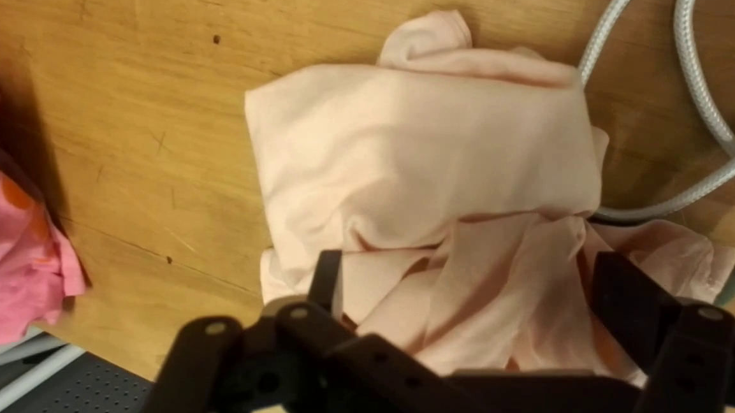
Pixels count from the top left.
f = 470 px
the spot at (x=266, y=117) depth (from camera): 21.5cm
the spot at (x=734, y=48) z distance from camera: 17.2cm
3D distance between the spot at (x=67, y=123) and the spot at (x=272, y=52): 17.7cm
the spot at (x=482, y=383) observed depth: 9.3cm
